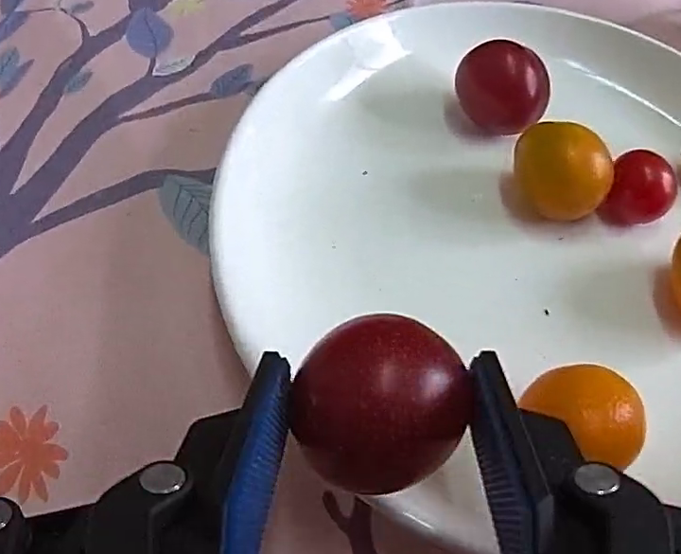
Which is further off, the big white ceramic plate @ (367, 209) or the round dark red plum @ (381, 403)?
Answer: The big white ceramic plate.
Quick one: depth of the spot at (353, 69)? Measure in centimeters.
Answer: 23.9 cm.
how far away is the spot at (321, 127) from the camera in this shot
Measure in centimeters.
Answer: 22.8 cm.
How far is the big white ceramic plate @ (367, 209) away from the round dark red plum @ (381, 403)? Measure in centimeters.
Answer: 12.0 cm.
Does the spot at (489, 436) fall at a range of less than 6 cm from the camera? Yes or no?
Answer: No.
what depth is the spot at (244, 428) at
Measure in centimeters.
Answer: 9.8 cm.
